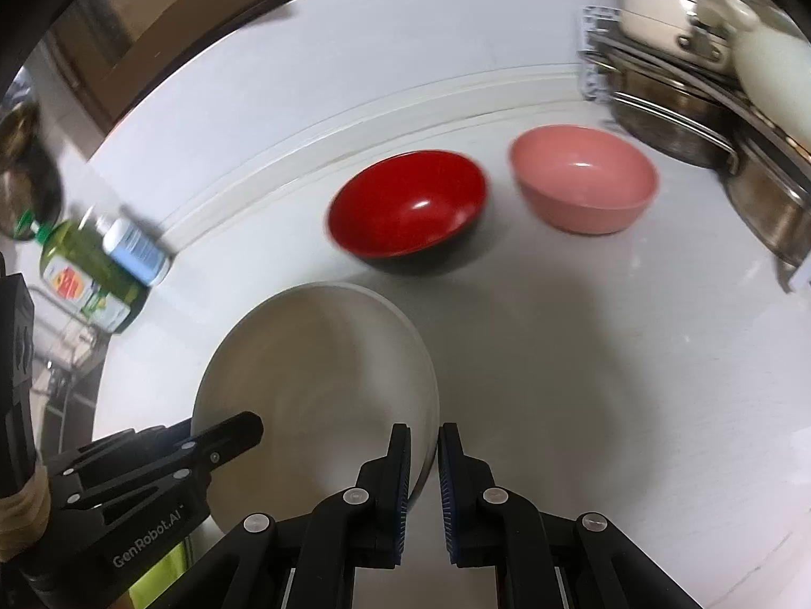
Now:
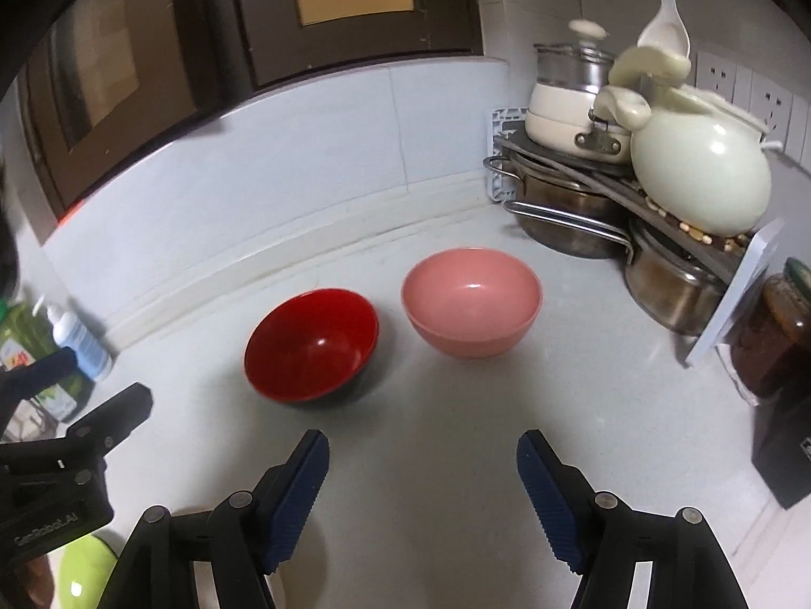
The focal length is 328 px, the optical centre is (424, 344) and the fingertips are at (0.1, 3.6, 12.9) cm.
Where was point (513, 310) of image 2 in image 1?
[626, 191]
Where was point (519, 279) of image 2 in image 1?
[632, 162]
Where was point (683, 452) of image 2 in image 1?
[781, 383]
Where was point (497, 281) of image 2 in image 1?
[609, 162]
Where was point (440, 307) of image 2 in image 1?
[548, 180]
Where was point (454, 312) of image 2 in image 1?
[563, 188]
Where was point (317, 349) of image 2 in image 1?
[413, 207]
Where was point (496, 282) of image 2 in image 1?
[607, 163]
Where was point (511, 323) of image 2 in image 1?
[626, 201]
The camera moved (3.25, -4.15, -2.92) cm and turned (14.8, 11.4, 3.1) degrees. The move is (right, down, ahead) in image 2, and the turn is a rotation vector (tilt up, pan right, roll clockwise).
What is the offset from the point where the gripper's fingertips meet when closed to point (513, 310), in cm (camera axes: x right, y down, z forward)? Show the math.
In image 1: (626, 191)
Lens distortion: too large to triangulate
Estimated depth ≈ 30.9 cm
Right of the camera ≈ 8.7 cm
Down from the camera ≈ -3.3 cm
Offset = (right, down, depth) - fingertips = (8.7, -3.3, 30.9) - (0.1, 3.6, 12.9) = (8.6, -6.9, 18.0) cm
If I closed now, would that point be between the fingertips? no
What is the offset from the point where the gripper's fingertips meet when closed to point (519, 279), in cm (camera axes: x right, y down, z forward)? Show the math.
In image 1: (632, 162)
Lens distortion: too large to triangulate
Estimated depth ≈ 30.8 cm
Right of the camera ≈ 9.4 cm
Down from the camera ≈ -6.4 cm
Offset = (right, down, depth) - fingertips = (9.4, -6.4, 30.8) - (0.1, 3.6, 12.9) = (9.3, -10.0, 17.9) cm
If I closed now, would that point be between the fingertips? no
